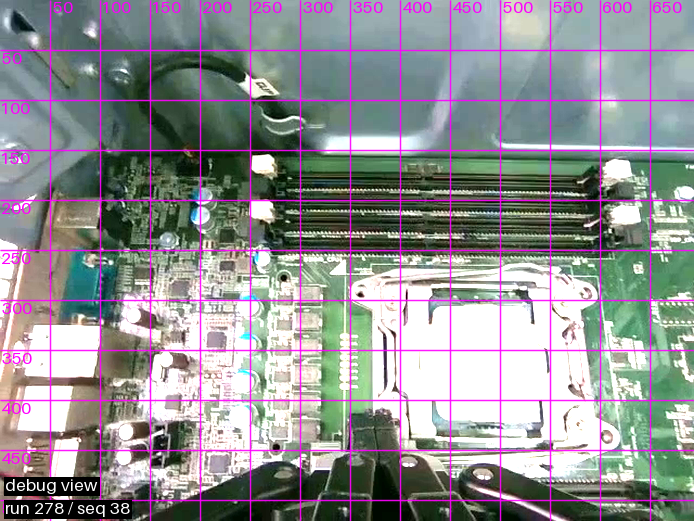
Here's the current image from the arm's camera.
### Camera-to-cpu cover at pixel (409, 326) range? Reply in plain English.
The cpu cover at pixel (409, 326) appears at a camera distance of 168 mm.

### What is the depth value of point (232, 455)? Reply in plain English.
Point (232, 455) is at a depth of 161 mm.

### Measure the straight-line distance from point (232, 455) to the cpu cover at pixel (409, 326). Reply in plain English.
Between point (232, 455) and the cpu cover at pixel (409, 326), the distance is 83 mm.

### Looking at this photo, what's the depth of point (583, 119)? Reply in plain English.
The distance between the lens and point (583, 119) is 171 mm.

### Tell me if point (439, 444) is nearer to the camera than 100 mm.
no

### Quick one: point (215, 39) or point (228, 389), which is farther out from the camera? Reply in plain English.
Between point (228, 389) and point (215, 39), the more distant from the lens is point (228, 389).

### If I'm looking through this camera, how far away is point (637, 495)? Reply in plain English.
The distance between the lens and point (637, 495) is 155 mm.

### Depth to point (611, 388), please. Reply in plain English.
The camera depth at point (611, 388) is 169 mm.

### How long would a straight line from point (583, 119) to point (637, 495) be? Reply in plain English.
The estimated distance from point (637, 495) to point (583, 119) is 143 mm.

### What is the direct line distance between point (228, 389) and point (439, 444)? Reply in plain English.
A straight line from point (228, 389) to point (439, 444) would be 83 mm long.

